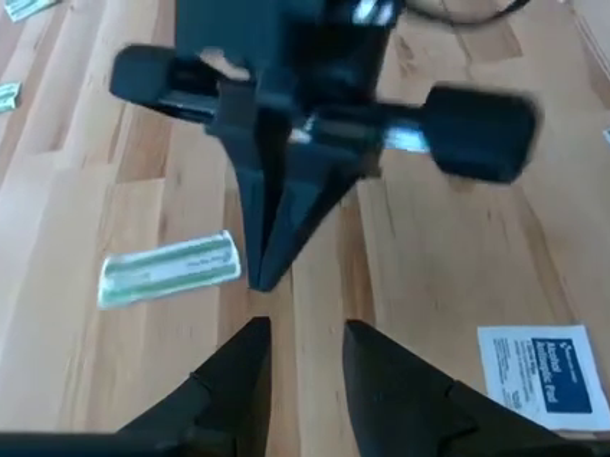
After mirroring the image horizontally, which of the two has the smaller x coordinate, the white packet at <545, 377> or the strip? Return JSON.
=> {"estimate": "the white packet"}
With x increasing toward the image's left edge, which of the white packet at <545, 377> or the strip has the larger x? Return JSON.
=> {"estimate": "the strip"}
Scanning upward from the bottom edge of the image, which of the strip or the white packet at <545, 377> do you hit first? Return JSON.
=> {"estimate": "the white packet"}
